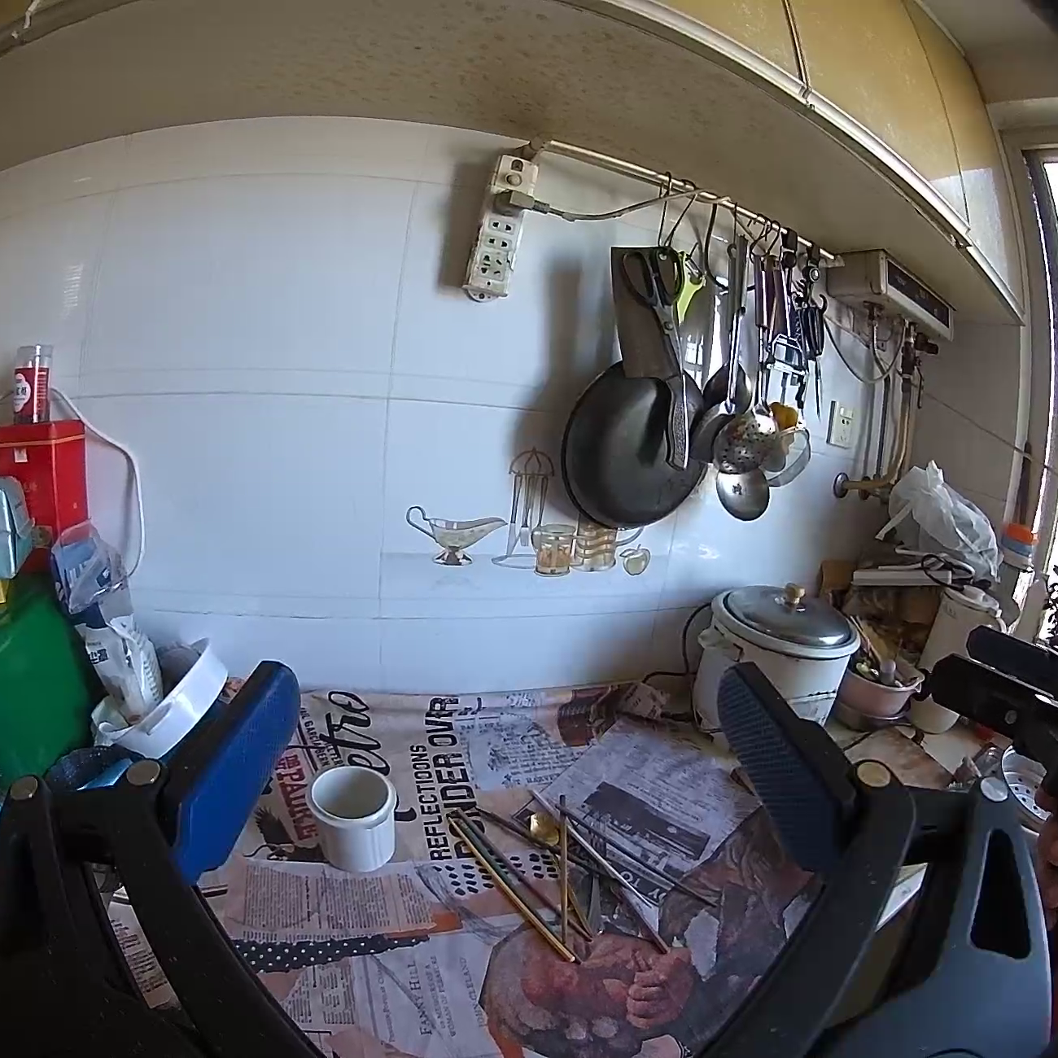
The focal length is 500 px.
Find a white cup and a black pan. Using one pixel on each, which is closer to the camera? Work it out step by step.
White cup: pixel (351, 802), depth ≈ 44.7 cm
Black pan: pixel (618, 475), depth ≈ 61.9 cm
Depths: 44.7 < 61.9
Closer to the camera: white cup
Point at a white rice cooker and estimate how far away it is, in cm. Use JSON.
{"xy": [802, 644], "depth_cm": 59.0}
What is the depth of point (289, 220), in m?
0.488
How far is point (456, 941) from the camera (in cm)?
34.8
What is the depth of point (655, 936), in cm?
35.6
